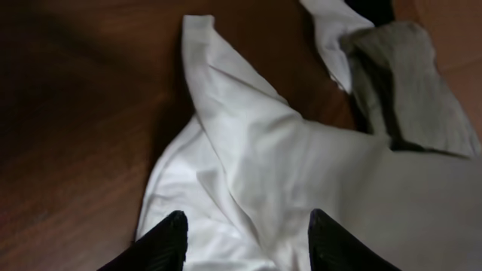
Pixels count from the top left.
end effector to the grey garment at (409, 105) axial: 9 inches
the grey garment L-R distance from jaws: Right: 9 inches
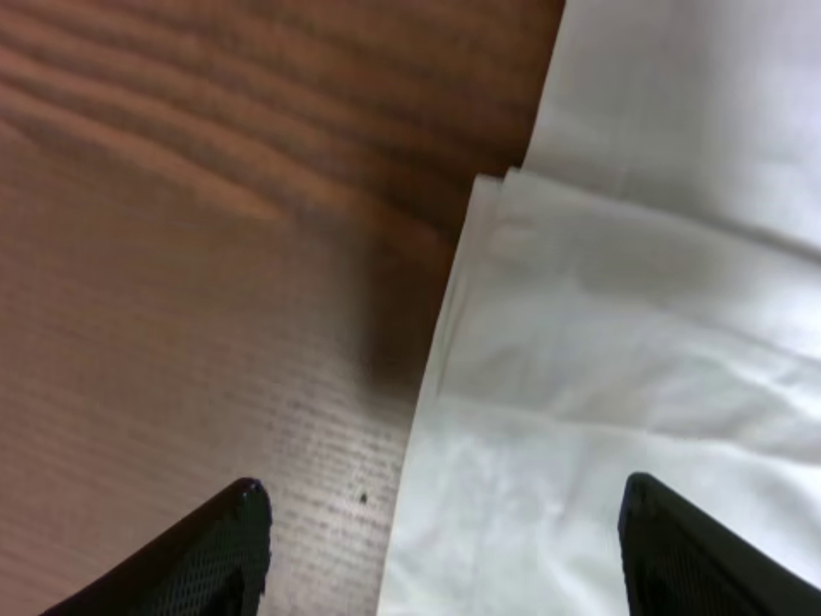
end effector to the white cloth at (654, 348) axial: 2 inches
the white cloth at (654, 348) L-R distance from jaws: Right: 2 inches
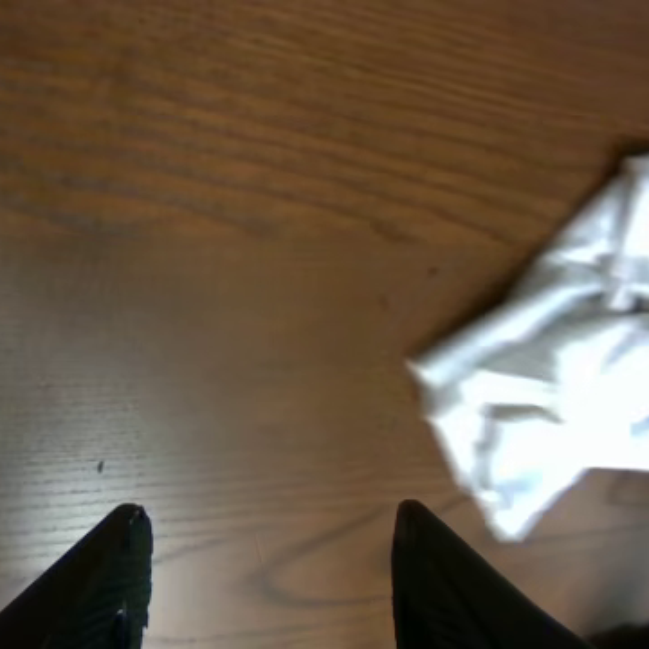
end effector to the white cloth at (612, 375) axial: 10 inches
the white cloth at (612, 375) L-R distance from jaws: Right: 9 inches
